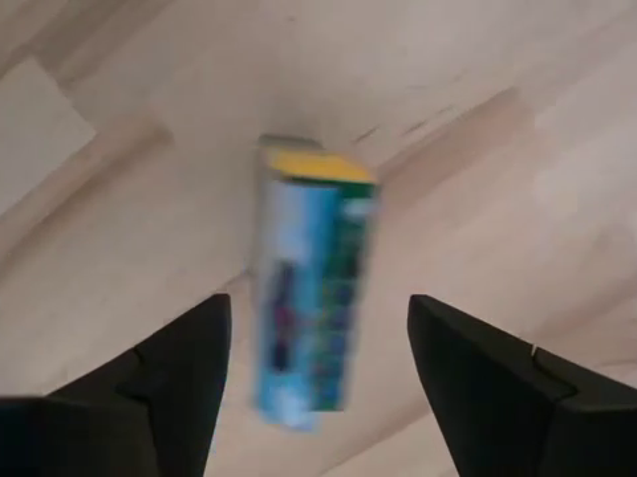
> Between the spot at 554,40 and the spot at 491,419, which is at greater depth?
the spot at 554,40
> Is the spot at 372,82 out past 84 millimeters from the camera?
yes
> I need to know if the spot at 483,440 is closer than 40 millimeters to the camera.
no
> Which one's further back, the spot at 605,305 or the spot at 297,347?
the spot at 605,305
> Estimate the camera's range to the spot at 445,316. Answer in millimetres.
about 92 millimeters
